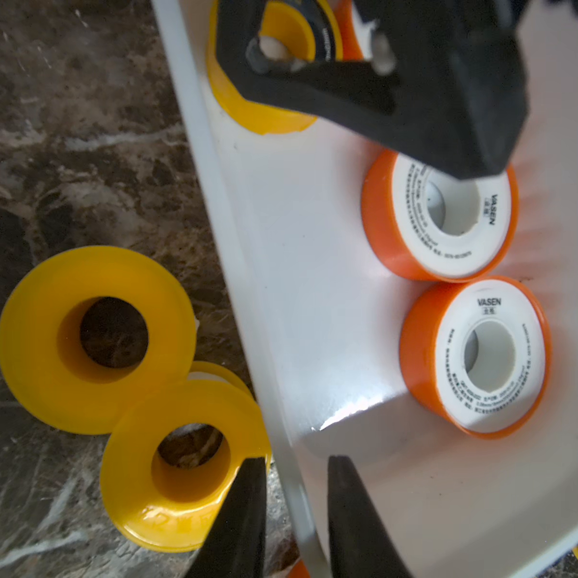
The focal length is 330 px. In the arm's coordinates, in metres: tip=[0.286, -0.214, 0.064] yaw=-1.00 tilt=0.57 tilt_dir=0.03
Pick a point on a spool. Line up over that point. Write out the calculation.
Spool: pixel (487, 374)
Spot straight below the gripper: (296, 472)
Error right in the image ≈ 0.111 m
Error up in the image ≈ 0.011 m
Image right, in the arm's axes = (cos(yaw), sin(yaw)) = (cos(-1.00), sin(-1.00)) = (0.540, -0.841)
Image up, in the arm's axes = (-sin(yaw), cos(yaw)) = (0.841, 0.540)
Move = error right × image right + error up × image up = 0.111 × (0.540, -0.841) + 0.011 × (0.841, 0.540) = (0.069, -0.087) m
Goal = tip + move = (0.286, -0.214) + (0.069, -0.087) = (0.355, -0.301) m
Distance to move = √(0.069² + (-0.087)²) = 0.111 m
Lined up before the move (within 0.02 m)? 0.111 ≥ 0.02, so no
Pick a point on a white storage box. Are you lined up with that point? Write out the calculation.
White storage box: pixel (487, 508)
Spot straight below the gripper: (296, 472)
Error right in the image ≈ 0.082 m
Error up in the image ≈ -0.031 m
Image right, in the arm's axes = (cos(yaw), sin(yaw)) = (cos(-1.00), sin(-1.00)) = (0.540, -0.841)
Image up, in the arm's axes = (-sin(yaw), cos(yaw)) = (0.841, 0.540)
Move = error right × image right + error up × image up = 0.082 × (0.540, -0.841) + (-0.031) × (0.841, 0.540) = (0.018, -0.086) m
Goal = tip + move = (0.286, -0.214) + (0.018, -0.086) = (0.304, -0.300) m
Distance to move = √(0.018² + (-0.086)²) = 0.088 m
Lined up (within 0.02 m)? 0.088 ≥ 0.02, so no
